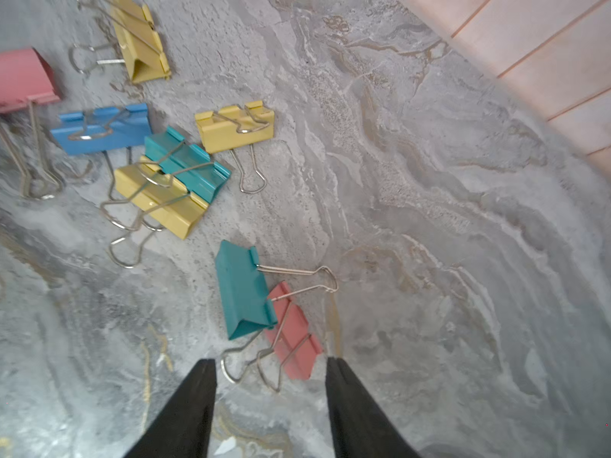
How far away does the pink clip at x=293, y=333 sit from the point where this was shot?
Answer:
0.169 m
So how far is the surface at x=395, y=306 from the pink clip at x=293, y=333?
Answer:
0.086 m
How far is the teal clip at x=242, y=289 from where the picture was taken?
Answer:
0.140 m
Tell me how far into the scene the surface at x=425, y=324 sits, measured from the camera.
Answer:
0.213 m
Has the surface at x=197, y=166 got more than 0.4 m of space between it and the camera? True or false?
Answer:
False
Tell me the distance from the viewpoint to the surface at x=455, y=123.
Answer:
0.262 m
